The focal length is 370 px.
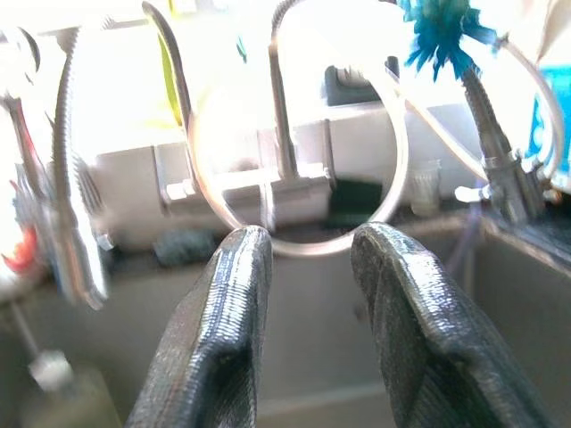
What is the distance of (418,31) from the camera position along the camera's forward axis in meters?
0.225

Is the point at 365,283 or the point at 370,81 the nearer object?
the point at 365,283

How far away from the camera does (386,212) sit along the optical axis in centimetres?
40.3

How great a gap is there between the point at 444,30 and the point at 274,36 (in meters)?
0.178

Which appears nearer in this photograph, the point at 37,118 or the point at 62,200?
the point at 62,200

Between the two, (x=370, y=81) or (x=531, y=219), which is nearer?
(x=531, y=219)

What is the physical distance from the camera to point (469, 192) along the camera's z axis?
10.81 inches

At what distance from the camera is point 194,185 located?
15.15 inches

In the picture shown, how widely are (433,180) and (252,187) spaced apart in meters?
0.217

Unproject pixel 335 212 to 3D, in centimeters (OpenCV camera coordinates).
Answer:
(5.7, -0.2, 44.7)

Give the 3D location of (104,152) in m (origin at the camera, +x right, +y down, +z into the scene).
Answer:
(-0.213, -0.071, 0.409)

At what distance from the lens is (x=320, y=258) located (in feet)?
1.336

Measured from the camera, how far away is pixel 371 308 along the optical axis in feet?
0.296

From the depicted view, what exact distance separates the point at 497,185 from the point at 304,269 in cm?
21.9

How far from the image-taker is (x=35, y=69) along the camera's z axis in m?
0.355

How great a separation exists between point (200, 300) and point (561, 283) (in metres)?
0.341

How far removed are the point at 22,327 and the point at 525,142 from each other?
59.5 centimetres

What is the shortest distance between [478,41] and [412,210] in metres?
0.236

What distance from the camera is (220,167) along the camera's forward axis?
1.415ft

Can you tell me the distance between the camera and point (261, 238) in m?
0.089

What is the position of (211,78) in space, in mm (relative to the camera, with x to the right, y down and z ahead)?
(-79, -137, 356)

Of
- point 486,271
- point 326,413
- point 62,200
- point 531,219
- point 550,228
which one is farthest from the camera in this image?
point 326,413

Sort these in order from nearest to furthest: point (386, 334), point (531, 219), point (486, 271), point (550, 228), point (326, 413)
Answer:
point (386, 334) → point (531, 219) → point (550, 228) → point (486, 271) → point (326, 413)
